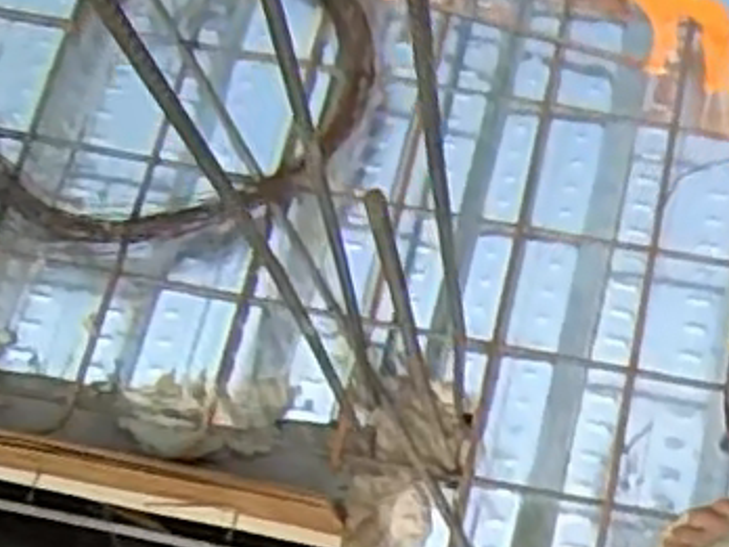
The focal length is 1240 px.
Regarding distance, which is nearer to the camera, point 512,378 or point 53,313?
point 512,378

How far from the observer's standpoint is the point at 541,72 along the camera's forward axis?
156.9 cm

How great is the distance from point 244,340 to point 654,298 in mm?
488

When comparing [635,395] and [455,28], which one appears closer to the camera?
[635,395]

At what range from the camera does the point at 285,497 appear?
146.6 centimetres

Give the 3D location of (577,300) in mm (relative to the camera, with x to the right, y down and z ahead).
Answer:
(252, 33, 1461)

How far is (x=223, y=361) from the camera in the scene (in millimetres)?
1466

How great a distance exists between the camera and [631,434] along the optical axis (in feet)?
4.65

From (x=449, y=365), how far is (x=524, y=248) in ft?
0.55

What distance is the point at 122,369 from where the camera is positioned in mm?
1548

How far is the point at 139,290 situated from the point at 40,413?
196mm

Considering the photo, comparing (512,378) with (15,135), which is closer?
(512,378)

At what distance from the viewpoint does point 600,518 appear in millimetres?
1385

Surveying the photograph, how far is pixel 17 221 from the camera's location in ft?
5.08

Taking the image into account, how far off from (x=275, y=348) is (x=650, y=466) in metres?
0.46

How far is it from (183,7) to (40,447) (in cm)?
68.2

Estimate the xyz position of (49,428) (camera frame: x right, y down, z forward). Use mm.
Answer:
(-349, 173, 1467)

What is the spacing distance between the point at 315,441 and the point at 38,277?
42.1 centimetres

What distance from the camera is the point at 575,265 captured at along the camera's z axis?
1477mm

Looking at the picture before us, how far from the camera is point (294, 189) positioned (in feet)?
4.95

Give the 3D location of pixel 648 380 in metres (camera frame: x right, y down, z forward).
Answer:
(0.332, 0.126, 1.435)
